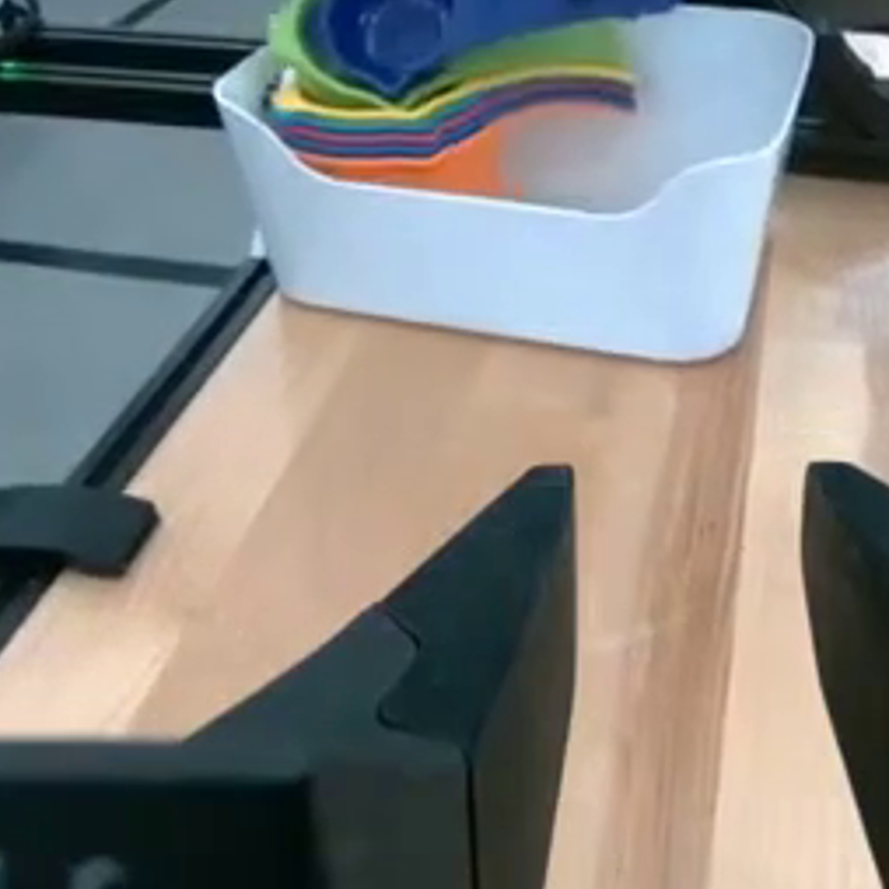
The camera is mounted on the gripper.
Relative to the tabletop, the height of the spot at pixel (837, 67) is 5 cm.
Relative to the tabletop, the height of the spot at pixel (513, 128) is 5 cm.
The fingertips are 15 cm off the tabletop.
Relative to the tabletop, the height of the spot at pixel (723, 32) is 7 cm.
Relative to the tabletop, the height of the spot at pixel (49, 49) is 2 cm.
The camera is 23 cm above the tabletop.
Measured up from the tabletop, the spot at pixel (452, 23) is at 9 cm.
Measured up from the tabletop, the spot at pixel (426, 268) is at 2 cm.
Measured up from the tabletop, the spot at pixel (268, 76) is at 7 cm.
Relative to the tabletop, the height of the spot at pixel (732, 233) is 4 cm.
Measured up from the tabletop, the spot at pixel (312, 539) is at 0 cm.
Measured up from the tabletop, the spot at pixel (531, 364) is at 0 cm.
